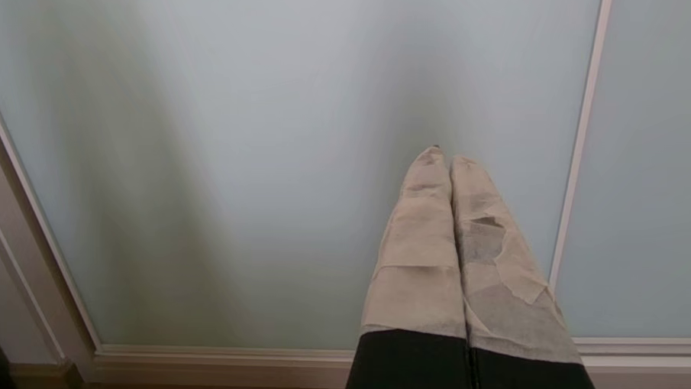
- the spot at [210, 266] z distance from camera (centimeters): 81.5
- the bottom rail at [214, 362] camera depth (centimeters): 92.4
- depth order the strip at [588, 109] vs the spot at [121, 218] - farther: spot at [121, 218]
